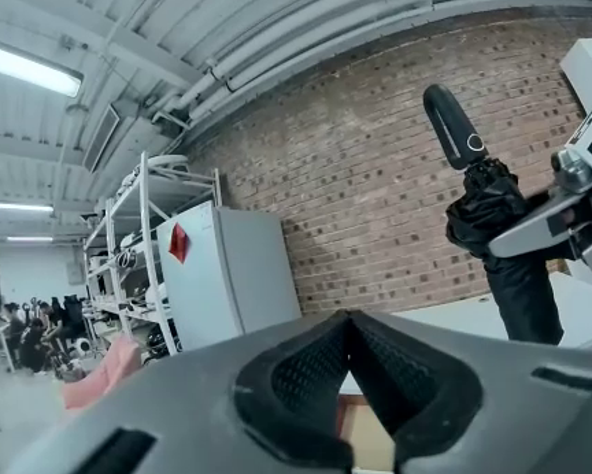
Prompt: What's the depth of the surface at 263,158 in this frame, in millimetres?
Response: I'd estimate 1514mm.

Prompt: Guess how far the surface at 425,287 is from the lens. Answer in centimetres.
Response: About 101.2cm.

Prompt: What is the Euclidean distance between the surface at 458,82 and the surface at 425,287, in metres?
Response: Best guess: 1.264m.

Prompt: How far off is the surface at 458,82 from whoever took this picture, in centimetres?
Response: Approximately 78.2cm.

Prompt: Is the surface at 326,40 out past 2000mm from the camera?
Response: No.

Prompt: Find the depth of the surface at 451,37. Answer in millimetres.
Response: Depth: 738mm.

